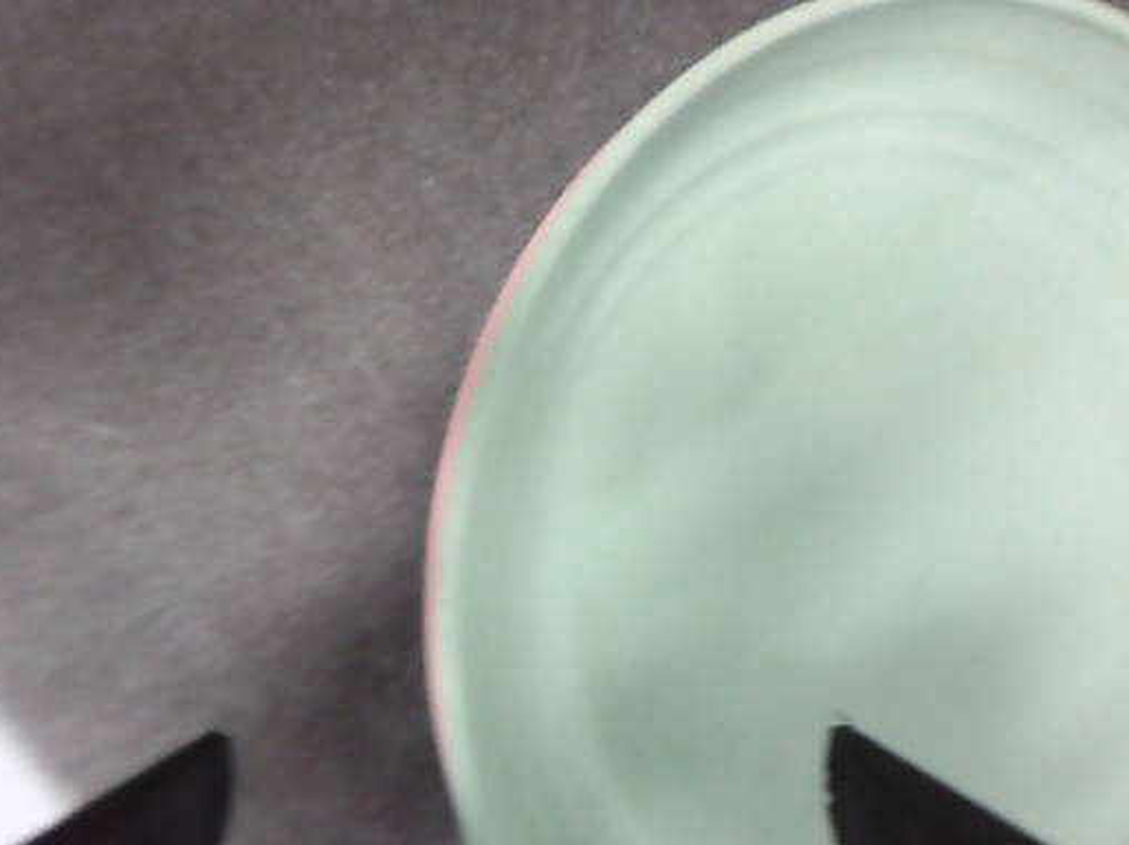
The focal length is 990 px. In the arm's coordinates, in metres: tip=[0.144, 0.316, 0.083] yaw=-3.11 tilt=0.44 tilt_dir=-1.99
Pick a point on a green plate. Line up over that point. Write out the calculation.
Green plate: at (866, 549)
Going straight down, the gripper lands at: (485, 710)
Error right in the picture ≈ 0.079 m
Error up in the picture ≈ 0.028 m
Picture right, in the arm's axes = (cos(yaw), sin(yaw)) = (cos(-3.11), sin(-3.11)) = (-1.000, -0.032)
Picture up, in the arm's axes = (-sin(yaw), cos(yaw)) = (0.032, -1.000)
Move = error right · picture right + error up · picture up = 0.079 · (-1.000, -0.032) + 0.028 · (0.032, -1.000) = (-0.078, -0.031) m
New position = tip + move = (0.144, 0.316) + (-0.078, -0.031) = (0.066, 0.285) m
Distance to move = √((-0.078)² + (-0.031)²) = 0.084 m
Lined up before the move (within 0.02 m)? 0.084 ≥ 0.02, so no
